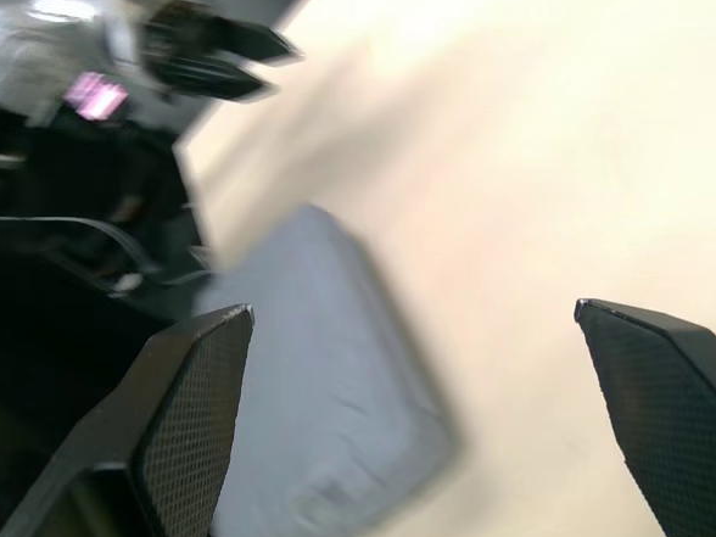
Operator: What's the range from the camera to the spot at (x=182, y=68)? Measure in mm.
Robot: 342 millimeters.
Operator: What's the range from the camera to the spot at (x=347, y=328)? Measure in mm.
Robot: 254 millimeters.
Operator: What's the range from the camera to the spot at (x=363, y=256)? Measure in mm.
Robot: 301 millimeters.
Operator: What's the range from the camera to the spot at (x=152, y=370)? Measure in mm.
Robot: 68 millimeters.
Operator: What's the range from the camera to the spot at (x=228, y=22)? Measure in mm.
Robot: 362 millimeters.
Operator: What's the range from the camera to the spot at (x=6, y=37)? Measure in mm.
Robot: 349 millimeters.
